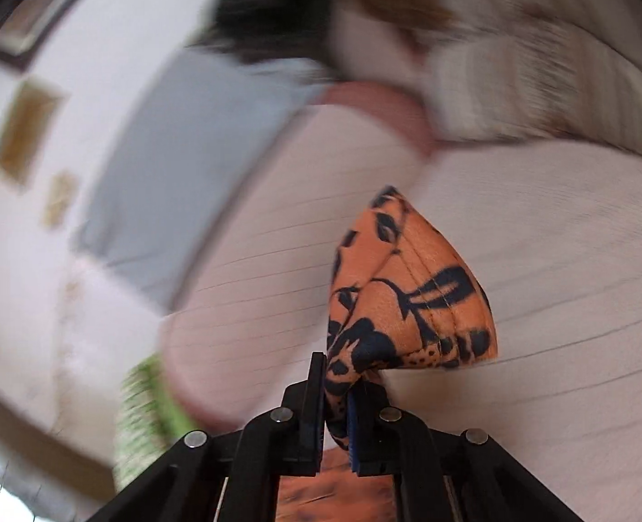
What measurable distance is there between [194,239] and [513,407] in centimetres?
61.6

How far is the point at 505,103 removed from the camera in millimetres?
252

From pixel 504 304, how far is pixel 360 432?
0.665 ft

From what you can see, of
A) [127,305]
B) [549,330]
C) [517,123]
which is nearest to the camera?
[549,330]

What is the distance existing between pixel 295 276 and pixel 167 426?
45.2 cm

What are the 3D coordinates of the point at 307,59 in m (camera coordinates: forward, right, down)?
(0.550, -0.037, -0.493)

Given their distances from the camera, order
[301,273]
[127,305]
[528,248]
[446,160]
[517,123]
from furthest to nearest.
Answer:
[127,305], [301,273], [446,160], [517,123], [528,248]

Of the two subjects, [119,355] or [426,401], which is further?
[119,355]

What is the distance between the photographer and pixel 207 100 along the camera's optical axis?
0.513 meters

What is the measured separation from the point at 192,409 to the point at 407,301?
644mm

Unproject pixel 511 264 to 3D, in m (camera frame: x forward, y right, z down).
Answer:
(0.217, 0.177, 0.000)

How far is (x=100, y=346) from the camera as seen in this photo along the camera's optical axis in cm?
73.4

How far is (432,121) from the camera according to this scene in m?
0.399

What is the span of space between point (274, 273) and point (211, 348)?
0.669ft

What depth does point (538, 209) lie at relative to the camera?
21.4cm

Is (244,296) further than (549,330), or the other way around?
(244,296)

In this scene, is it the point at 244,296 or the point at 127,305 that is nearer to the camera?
the point at 244,296

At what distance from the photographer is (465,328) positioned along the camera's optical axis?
74 mm

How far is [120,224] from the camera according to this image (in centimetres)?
55.2

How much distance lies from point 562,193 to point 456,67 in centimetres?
24.9

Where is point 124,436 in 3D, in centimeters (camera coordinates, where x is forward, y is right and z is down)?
(45.2, -48.8, 40.8)

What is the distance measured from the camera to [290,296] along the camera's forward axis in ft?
1.628

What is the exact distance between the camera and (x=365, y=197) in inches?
18.65
